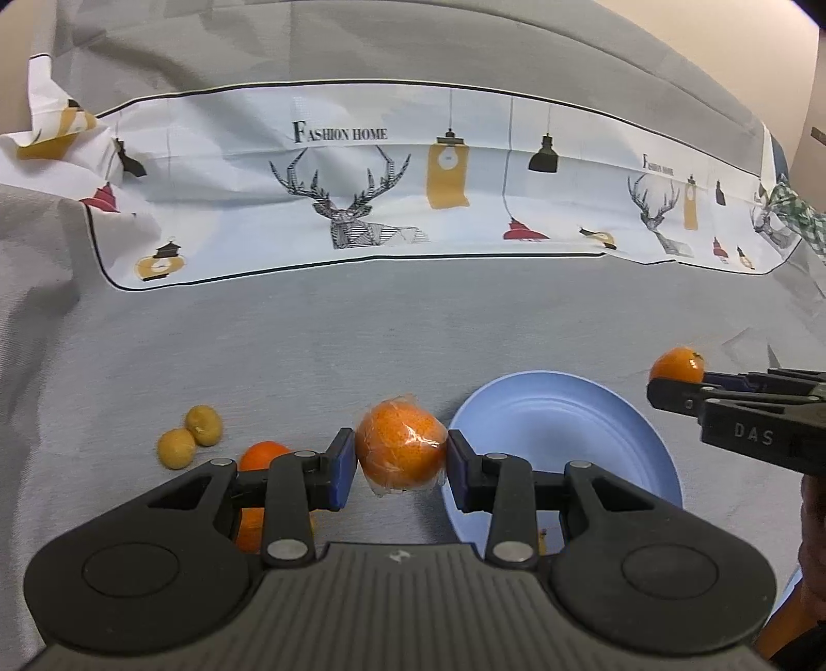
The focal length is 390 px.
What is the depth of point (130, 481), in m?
0.206
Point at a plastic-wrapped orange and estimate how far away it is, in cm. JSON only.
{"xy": [400, 441], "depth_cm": 13.7}
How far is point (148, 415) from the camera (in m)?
0.246
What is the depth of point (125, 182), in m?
0.347
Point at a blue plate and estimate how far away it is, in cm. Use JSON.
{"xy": [549, 418], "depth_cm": 29.6}
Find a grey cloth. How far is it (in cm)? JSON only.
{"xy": [101, 366], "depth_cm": 26.1}
